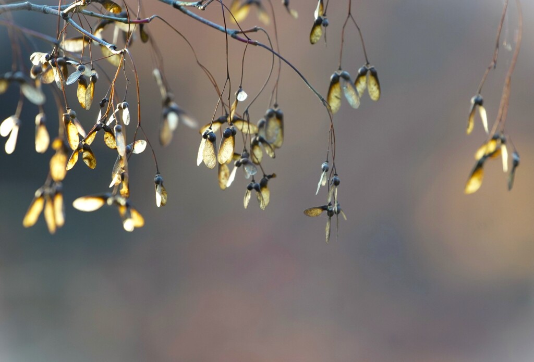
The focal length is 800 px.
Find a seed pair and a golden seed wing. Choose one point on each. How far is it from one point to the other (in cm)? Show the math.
Seed pair: pixel (491, 153), depth: about 57.1 cm
Golden seed wing: pixel (49, 215), depth: about 55.3 cm
Gap in the image plane: about 31.3 cm
Depth gap = 57.1 - 55.3 = 1.8 cm
Total distance = sqrt(gap in the image plane^2 + depth gap^2) = sqrt(31.3^2 + 1.8^2) = 31.4 cm
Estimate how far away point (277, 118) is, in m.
0.60
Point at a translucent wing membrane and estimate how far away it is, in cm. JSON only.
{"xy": [335, 93], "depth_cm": 58.7}
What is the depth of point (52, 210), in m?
0.55
